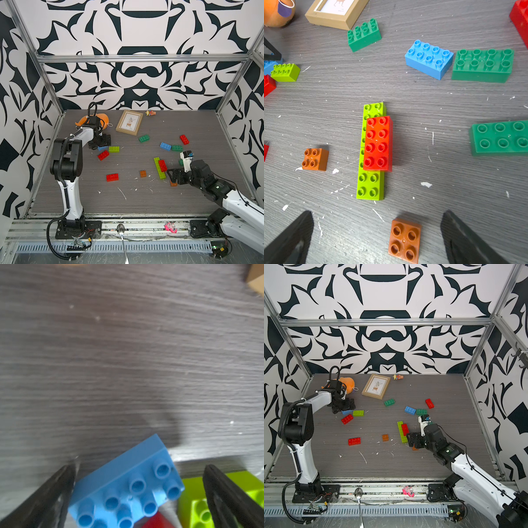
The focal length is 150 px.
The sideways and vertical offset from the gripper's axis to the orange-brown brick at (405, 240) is 1 inch right and 3 inches down.
